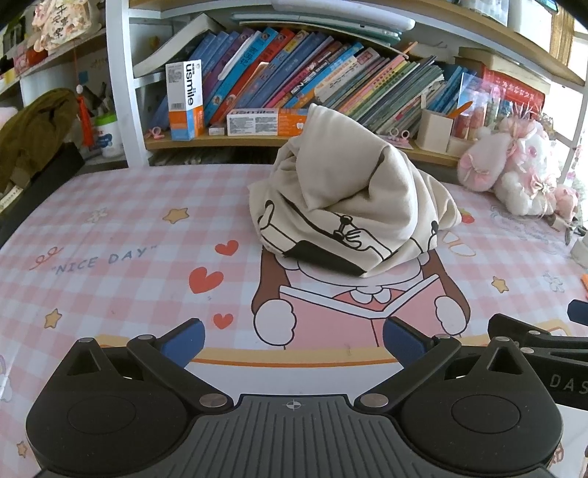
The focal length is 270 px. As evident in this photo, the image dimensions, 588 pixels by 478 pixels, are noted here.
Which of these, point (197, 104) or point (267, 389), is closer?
point (267, 389)

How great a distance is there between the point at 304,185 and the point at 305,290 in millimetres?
93

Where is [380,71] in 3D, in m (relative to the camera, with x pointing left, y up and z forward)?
(-0.156, 0.330, 0.401)

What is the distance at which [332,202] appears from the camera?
0.807 feet

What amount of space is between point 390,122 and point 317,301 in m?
0.406

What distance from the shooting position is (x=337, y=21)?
311mm

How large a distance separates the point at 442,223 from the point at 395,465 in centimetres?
32.0

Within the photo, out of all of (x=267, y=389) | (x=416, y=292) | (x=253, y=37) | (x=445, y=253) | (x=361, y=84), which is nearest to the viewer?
(x=267, y=389)

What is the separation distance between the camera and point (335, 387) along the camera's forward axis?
0.570 ft

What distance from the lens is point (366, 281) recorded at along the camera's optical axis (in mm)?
252

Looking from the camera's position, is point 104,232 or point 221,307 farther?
point 104,232

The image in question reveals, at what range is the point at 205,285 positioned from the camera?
0.242 meters

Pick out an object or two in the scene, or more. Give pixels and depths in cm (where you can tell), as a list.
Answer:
- cream garment (353, 199): 23.9 cm
- olive cloth (32, 128)
- pink checked desk mat (110, 227): 30.6 cm
- bookshelf (294, 73): 41.3 cm

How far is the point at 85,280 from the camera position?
23.4cm

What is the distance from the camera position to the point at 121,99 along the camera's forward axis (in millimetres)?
357

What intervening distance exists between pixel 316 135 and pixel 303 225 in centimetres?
8.6

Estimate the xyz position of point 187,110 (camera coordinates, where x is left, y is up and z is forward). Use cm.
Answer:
(17.9, 24.0, 39.4)

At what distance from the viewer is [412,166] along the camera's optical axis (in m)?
0.287
